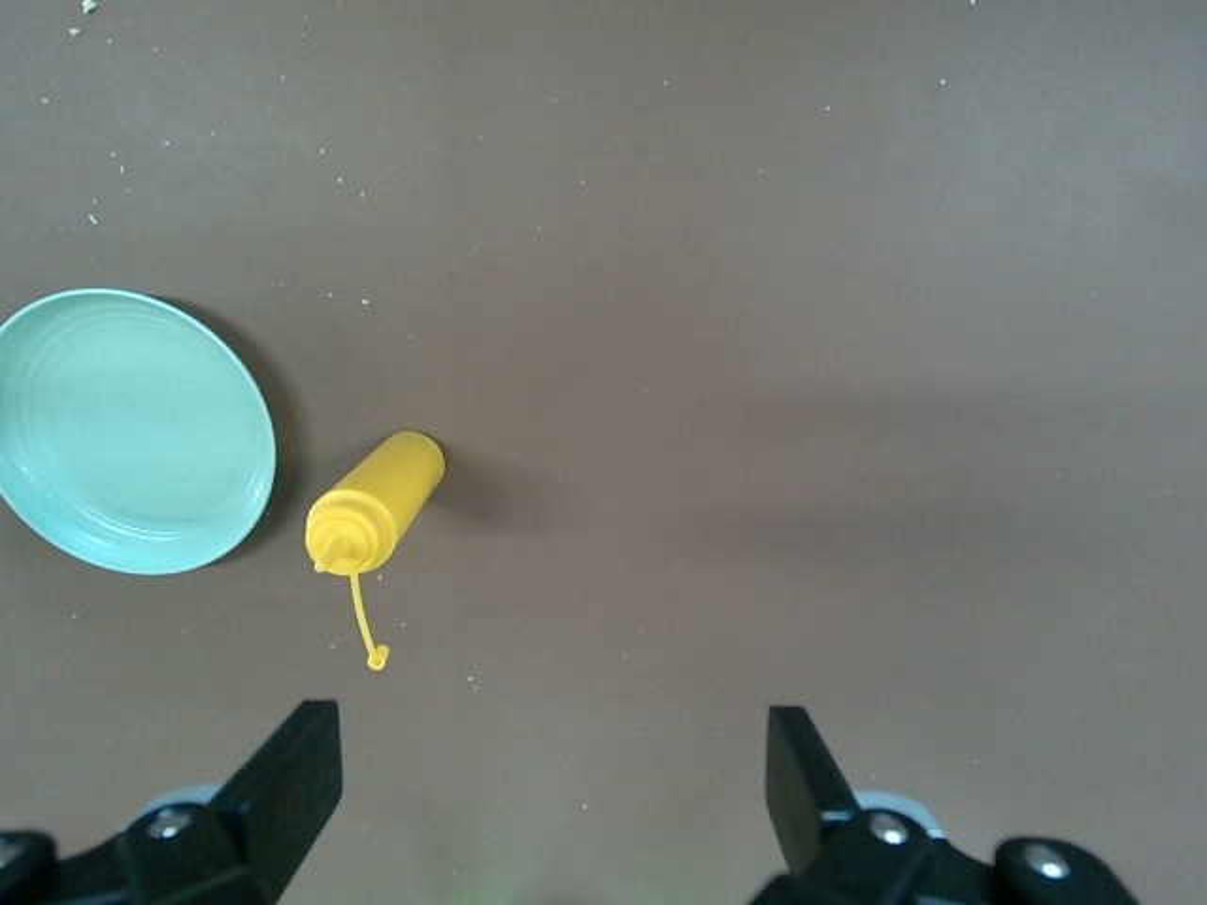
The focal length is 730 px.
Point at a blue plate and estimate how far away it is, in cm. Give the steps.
Position in the image: (136, 425)
Opposite edges: (137, 295), (137, 572)
Size in pixels = 572 − 295 = 277 px
Physical size ≈ 19.6 cm
Depth = focal length × physical size / size in pixels = 730 × 19.6 / 277 = 51.7 cm
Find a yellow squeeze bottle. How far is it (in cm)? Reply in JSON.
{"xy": [363, 517], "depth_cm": 37.6}
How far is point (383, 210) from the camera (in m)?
0.469
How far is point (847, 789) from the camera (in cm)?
11.5
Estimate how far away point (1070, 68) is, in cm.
45.1
